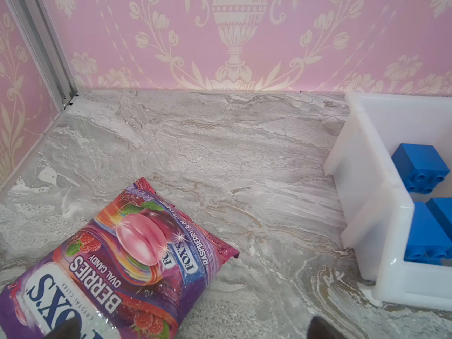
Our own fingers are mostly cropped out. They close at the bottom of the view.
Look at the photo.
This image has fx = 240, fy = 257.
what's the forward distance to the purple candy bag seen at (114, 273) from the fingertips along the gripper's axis 7 cm.
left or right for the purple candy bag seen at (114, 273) Left.
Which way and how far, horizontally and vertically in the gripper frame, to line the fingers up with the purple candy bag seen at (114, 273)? Left by 6 cm, then down by 4 cm.
